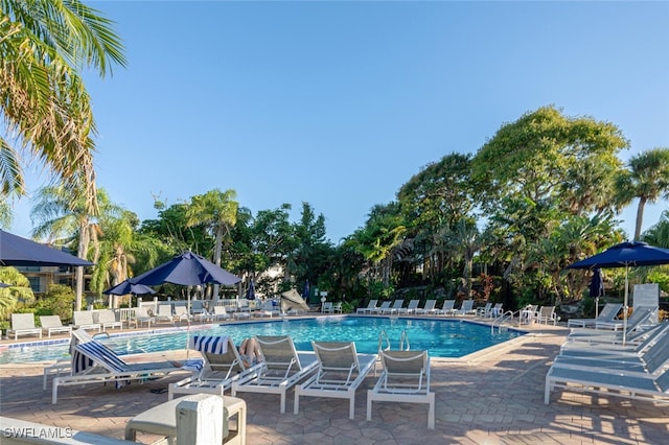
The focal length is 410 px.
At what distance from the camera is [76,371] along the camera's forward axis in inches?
227

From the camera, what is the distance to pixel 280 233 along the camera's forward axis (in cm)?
2739

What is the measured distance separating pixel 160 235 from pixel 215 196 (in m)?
5.62

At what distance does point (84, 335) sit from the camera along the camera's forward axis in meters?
6.18

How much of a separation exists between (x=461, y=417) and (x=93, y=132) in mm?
6382

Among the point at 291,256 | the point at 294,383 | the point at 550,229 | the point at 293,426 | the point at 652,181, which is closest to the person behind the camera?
the point at 293,426

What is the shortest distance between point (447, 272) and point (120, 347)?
19823 millimetres

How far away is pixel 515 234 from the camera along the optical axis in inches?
885

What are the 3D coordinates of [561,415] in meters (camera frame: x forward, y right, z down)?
(4.82, 2.67, 2.27)

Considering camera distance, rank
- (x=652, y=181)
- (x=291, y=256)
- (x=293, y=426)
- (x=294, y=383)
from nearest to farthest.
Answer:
(x=293, y=426)
(x=294, y=383)
(x=652, y=181)
(x=291, y=256)

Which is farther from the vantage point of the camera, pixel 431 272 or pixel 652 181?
pixel 431 272

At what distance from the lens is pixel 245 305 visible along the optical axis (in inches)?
853

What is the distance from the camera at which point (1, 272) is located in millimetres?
15469

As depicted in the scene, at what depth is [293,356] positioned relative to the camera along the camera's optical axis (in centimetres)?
568

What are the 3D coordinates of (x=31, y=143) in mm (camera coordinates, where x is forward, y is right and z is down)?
(5434, -4010, -1046)

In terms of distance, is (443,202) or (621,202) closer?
(621,202)

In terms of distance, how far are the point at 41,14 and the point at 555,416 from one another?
26.5 ft

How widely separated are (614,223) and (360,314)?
12729 mm

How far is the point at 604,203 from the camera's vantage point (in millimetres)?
21672

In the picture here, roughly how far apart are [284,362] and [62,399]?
305 cm

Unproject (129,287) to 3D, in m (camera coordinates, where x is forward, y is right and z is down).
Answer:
(14.94, -7.48, 2.38)

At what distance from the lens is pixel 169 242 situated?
89.3 ft
